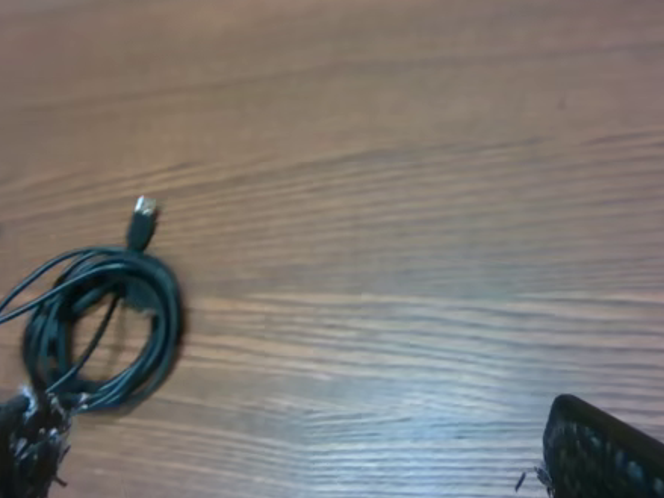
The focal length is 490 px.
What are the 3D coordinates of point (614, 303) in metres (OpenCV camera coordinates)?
(0.160, 0.031, 0.285)

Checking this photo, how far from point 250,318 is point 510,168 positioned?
0.204m

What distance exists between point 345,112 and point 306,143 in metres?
0.042

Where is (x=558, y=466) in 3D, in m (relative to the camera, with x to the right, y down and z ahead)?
(0.042, 0.041, 0.094)

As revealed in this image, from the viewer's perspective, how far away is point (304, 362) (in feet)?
0.991

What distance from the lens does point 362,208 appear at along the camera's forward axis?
349 millimetres

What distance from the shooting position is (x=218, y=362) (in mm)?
313

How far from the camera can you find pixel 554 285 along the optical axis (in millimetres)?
297

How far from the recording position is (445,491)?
0.838ft

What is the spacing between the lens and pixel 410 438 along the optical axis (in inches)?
10.64

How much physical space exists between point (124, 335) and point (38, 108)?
29.8 centimetres

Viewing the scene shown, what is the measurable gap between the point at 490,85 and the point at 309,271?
204 millimetres

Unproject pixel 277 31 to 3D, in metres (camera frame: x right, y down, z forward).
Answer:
(-0.053, -0.211, 0.468)

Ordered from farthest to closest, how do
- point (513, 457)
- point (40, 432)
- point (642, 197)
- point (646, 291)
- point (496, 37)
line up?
point (496, 37) → point (642, 197) → point (646, 291) → point (513, 457) → point (40, 432)

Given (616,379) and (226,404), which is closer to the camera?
(616,379)

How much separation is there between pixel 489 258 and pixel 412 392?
9.7 centimetres

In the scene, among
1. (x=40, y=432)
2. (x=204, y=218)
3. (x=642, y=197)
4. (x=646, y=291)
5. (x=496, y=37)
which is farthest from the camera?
(x=496, y=37)

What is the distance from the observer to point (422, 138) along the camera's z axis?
1.211 feet

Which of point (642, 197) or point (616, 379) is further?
point (642, 197)

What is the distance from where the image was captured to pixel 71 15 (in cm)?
56.2

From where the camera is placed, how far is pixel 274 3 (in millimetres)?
492

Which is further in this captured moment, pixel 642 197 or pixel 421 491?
pixel 642 197

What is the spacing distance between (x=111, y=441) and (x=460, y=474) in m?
0.208
